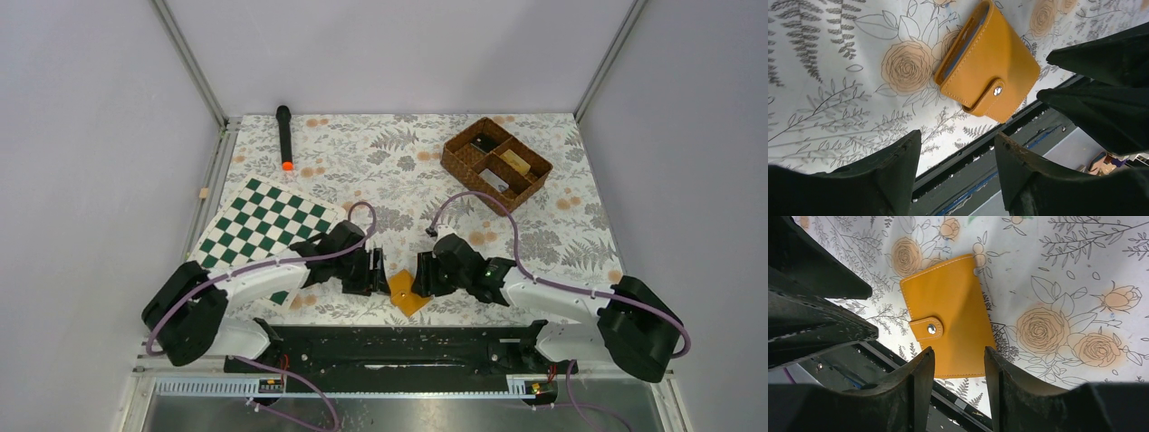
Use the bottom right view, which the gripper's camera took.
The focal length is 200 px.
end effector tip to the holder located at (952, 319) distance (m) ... 0.032
